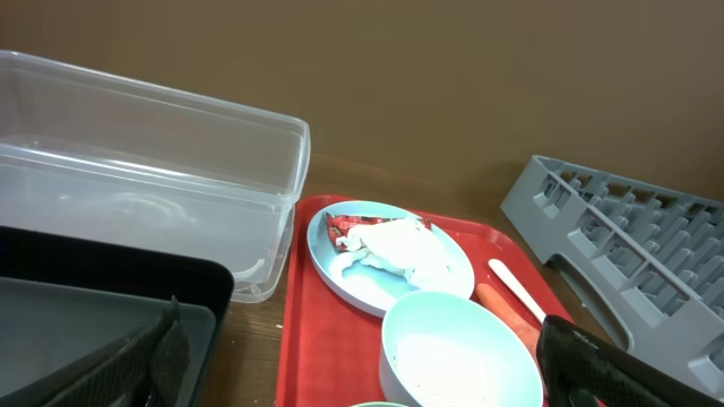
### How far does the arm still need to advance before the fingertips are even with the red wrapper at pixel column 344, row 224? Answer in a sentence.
Along where the gripper points, the separation between its tips and the red wrapper at pixel column 344, row 224 is 29.5 centimeters.

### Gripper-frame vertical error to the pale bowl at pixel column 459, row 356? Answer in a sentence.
For the arm to point straight at the pale bowl at pixel column 459, row 356, its up/down shift in the gripper's frame is 16.7 centimeters down.

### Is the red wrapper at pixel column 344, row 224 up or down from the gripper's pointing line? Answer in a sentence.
In the tool frame, the vertical direction toward the red wrapper at pixel column 344, row 224 is down.

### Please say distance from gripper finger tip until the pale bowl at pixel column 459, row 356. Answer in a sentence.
The Euclidean distance from the gripper fingertips to the pale bowl at pixel column 459, row 356 is 23.2 centimeters.

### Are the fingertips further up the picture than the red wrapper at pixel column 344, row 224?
No.

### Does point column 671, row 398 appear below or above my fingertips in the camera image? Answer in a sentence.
Point column 671, row 398 appears below the fingertips in the camera image.

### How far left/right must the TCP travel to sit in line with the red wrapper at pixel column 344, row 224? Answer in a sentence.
With respect to the gripper tips, the lateral displacement of the red wrapper at pixel column 344, row 224 is 2.1 centimeters left.

